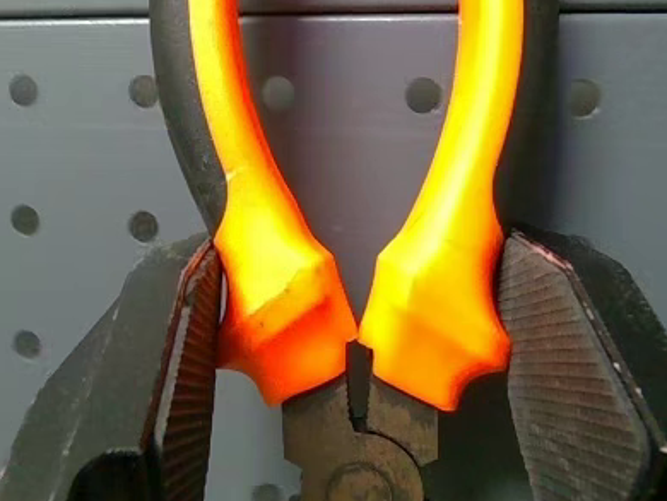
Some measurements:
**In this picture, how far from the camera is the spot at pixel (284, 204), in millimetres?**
Maybe 91mm.

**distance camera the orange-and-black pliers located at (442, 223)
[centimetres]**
It's roughly 8.9cm from the lens.

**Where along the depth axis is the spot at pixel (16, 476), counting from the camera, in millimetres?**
The spot at pixel (16, 476) sits about 60mm away.

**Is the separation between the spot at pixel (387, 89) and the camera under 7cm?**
No.

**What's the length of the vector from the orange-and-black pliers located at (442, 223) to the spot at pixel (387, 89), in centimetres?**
Just about 3.1cm.

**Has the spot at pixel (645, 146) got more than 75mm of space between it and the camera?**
Yes.

